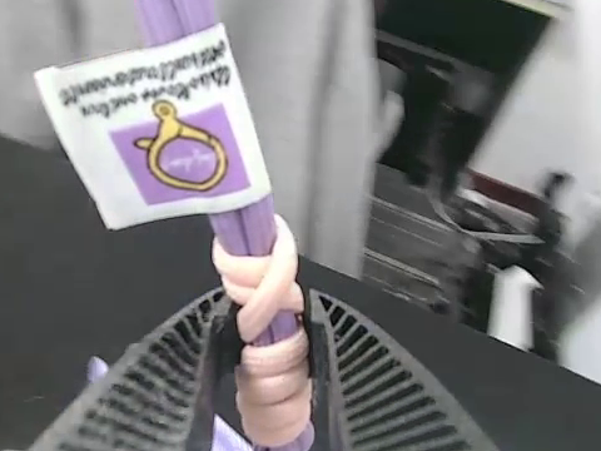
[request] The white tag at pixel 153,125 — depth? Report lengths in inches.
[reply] 3.7 inches
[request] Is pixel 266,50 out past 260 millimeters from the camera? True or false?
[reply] True
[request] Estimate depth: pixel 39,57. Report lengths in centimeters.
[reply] 57.7 centimeters
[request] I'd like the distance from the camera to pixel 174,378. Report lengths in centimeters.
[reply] 10.0 centimeters
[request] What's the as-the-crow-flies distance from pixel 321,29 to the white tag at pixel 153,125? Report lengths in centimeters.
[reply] 47.3 centimeters
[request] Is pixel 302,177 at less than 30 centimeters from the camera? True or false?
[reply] False
